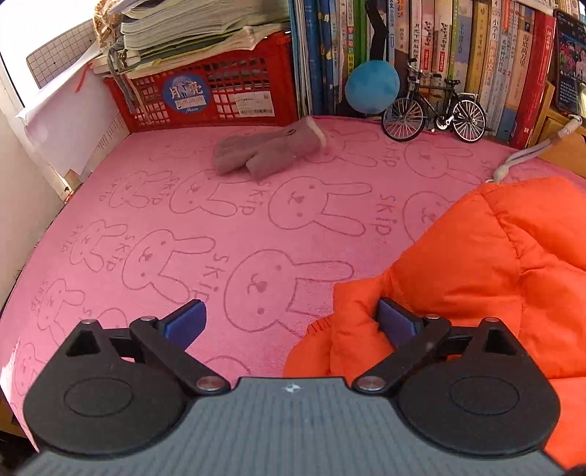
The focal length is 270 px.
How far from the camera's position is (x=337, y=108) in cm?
35.4

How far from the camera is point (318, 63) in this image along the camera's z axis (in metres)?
0.31

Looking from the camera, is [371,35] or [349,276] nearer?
[349,276]

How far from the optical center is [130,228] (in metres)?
0.29

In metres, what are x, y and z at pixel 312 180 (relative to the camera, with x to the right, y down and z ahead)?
(0.022, -0.062, 0.296)

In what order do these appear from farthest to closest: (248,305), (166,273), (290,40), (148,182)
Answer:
(148,182) > (290,40) > (166,273) > (248,305)

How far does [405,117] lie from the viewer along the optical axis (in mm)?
312

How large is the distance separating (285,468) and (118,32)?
21.22 inches

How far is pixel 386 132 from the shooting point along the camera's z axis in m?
0.34

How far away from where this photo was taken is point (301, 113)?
371 millimetres

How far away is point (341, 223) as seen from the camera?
25.5 cm

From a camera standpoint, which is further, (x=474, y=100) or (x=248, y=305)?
(x=474, y=100)

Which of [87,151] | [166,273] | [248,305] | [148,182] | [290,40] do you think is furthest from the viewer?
[87,151]

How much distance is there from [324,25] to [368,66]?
7.6cm

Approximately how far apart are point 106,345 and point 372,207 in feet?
0.81

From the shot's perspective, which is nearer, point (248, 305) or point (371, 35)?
point (248, 305)

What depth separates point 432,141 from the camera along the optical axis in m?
0.32

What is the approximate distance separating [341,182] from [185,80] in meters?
0.30

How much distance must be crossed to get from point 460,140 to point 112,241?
0.48 metres

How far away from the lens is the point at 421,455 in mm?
35

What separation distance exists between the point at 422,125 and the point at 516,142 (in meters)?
0.17

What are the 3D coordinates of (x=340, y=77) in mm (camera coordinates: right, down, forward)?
(65, -213, 316)

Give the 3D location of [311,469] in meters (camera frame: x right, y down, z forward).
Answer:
(0.003, 0.041, 0.035)
